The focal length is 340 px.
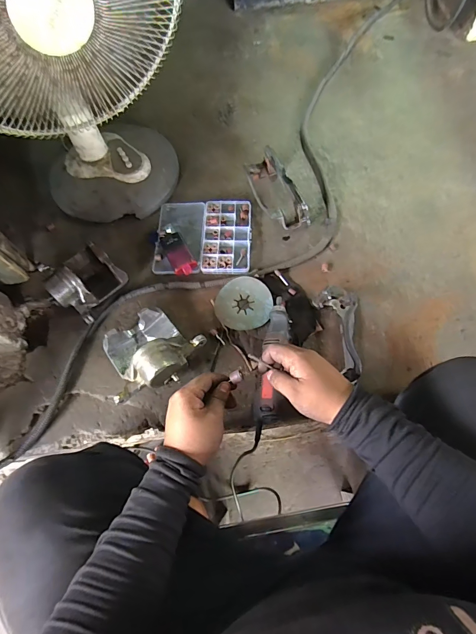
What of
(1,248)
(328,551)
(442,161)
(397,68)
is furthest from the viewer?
(397,68)

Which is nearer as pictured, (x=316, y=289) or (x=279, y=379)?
(x=279, y=379)

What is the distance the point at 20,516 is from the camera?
13.08 inches

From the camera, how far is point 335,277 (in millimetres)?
687

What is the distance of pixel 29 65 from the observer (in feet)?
1.431

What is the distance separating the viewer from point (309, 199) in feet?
2.510

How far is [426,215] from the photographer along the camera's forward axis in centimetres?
74.0

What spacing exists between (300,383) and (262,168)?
572 millimetres

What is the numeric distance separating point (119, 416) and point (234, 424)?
20.2 cm

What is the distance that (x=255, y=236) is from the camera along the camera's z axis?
0.734 metres

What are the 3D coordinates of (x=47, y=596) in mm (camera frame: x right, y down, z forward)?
(-172, 253, 312)

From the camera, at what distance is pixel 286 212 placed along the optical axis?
750mm

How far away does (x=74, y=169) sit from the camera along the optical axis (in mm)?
761

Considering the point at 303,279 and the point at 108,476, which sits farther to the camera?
the point at 303,279

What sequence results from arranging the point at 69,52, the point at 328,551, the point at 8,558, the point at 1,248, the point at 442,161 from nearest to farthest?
the point at 8,558 → the point at 328,551 → the point at 69,52 → the point at 1,248 → the point at 442,161

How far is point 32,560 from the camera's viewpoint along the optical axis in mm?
319

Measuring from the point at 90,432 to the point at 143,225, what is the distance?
0.427 m

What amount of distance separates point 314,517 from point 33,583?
39.9 cm

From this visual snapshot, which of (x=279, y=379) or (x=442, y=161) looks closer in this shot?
(x=279, y=379)

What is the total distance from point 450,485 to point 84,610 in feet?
1.045

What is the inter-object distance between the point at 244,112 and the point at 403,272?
569 millimetres

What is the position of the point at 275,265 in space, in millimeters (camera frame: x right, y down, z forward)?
(75, -104, 694)

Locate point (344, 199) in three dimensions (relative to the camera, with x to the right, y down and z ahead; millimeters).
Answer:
(237, -262, 764)
